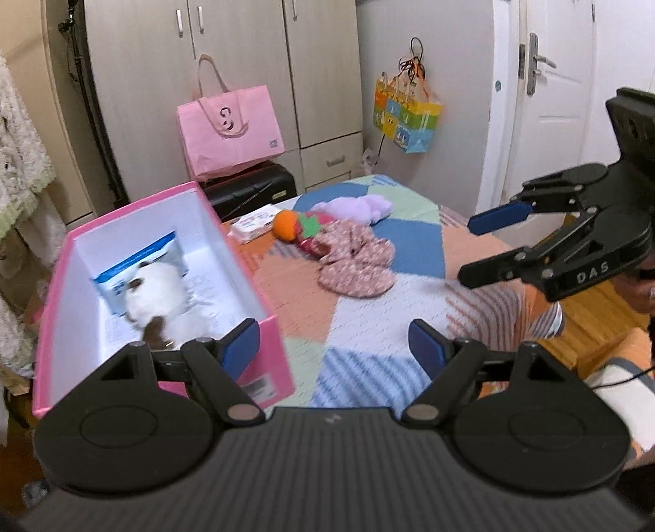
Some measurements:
### Please determine whether the colourful bag at (405,111) is closer to the camera than the tissue pack at (254,223). Answer yes or no.
no

### Estimate how far from the lens the orange carrot toy at (291,225) is. Round it.
The camera is 43 cm from the orange carrot toy at (291,225).

### Camera-to-blue-white packet at (139,262) range? Round it.
The blue-white packet at (139,262) sits about 31 cm away.

### Tell me by how much the pink floral cloth at (356,262) is farther from the camera than the white-and-brown plush dog at (164,295). Round it.
The pink floral cloth at (356,262) is 8 cm farther back.

